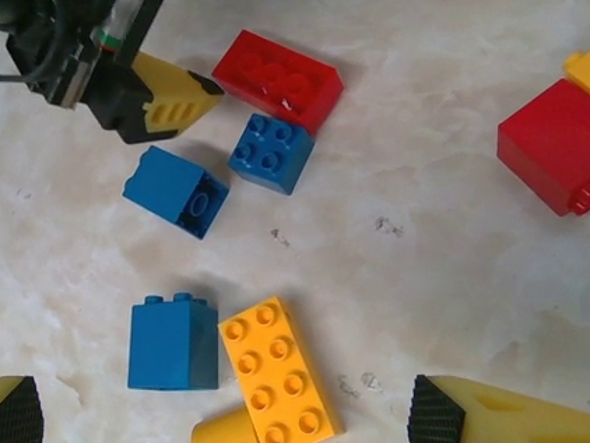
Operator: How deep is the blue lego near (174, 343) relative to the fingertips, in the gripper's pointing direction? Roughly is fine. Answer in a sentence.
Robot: The along-axis distance from the fingertips to the blue lego near (174, 343) works out to 127 mm.
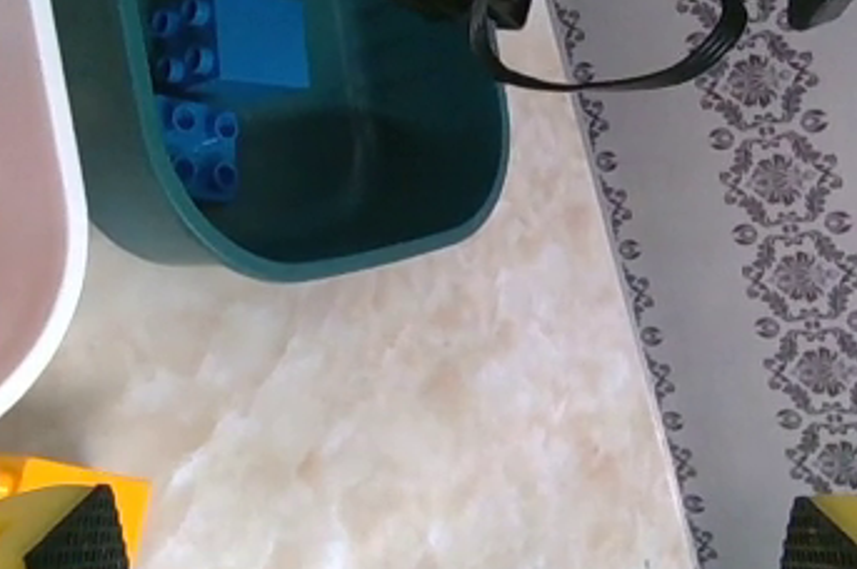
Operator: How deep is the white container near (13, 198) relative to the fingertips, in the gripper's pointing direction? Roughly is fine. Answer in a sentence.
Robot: The along-axis distance from the fingertips to the white container near (13, 198) works out to 143 mm.
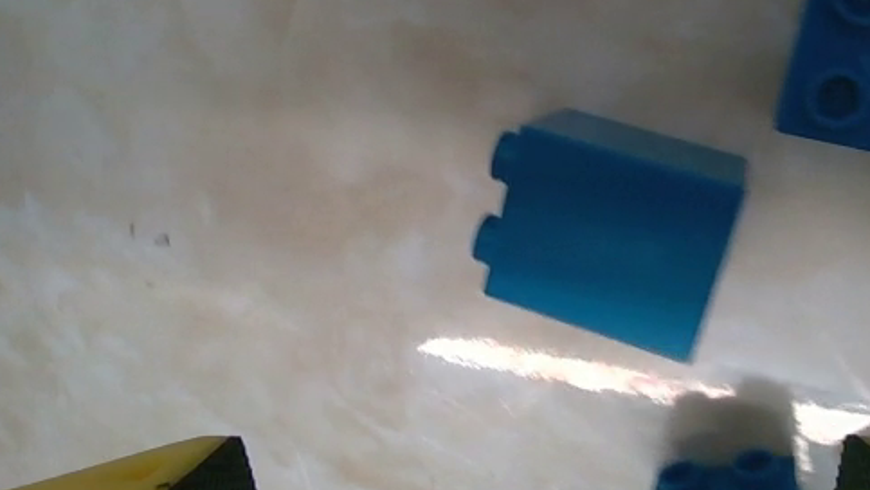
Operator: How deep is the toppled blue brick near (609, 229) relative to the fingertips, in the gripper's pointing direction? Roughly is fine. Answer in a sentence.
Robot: The along-axis distance from the fingertips to the toppled blue brick near (609, 229) works out to 35 mm.
